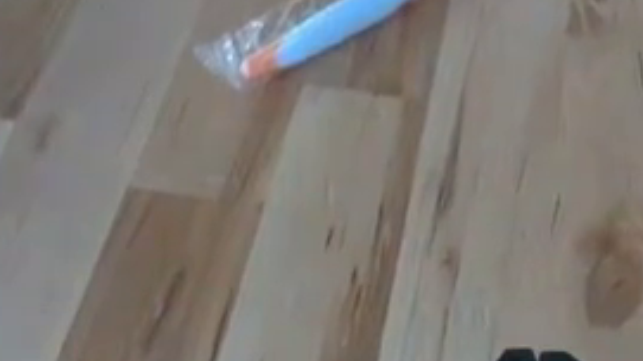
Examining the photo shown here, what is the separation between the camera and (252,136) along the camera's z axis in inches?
10.39

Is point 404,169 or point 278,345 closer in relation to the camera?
point 278,345

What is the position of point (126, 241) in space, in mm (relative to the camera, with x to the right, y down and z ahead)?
(-58, 19, 247)

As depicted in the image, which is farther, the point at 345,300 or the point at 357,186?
the point at 357,186

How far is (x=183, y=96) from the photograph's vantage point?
27.7 centimetres

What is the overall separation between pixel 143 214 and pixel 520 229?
0.12m

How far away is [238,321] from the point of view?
22.7 centimetres

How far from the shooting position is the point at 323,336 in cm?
22.1

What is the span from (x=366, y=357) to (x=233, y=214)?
0.06 metres

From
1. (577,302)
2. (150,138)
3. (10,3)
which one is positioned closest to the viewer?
(577,302)

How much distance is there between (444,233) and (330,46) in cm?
8.6

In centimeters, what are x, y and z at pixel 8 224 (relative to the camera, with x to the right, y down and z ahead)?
(-9.4, 1.5, 25.6)

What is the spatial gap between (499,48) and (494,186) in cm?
5.9

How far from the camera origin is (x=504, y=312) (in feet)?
0.71

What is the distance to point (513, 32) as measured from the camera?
277mm

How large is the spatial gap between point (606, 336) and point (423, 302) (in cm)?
5.4

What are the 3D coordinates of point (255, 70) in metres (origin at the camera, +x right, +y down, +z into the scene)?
(-0.021, -0.037, 0.277)

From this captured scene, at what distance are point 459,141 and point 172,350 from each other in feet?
0.36

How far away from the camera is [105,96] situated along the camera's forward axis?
280 mm

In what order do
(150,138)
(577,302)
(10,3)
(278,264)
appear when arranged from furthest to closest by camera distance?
(10,3) → (150,138) → (278,264) → (577,302)

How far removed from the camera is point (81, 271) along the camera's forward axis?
0.797 ft

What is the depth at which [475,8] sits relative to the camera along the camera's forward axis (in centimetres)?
28.6

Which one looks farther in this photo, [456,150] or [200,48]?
[200,48]
